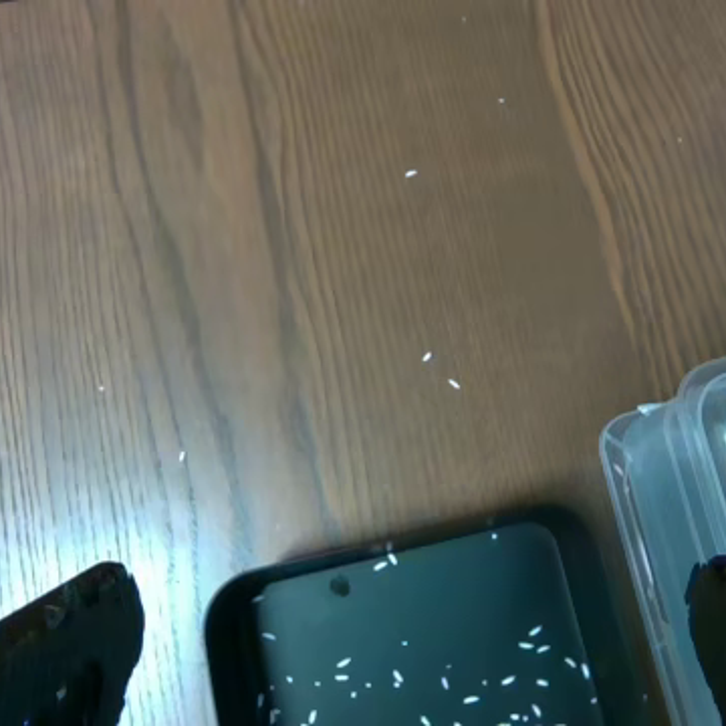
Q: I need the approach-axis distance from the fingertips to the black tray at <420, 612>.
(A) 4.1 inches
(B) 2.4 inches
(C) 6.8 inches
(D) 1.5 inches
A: C
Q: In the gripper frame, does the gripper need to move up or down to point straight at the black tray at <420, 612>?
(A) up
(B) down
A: B
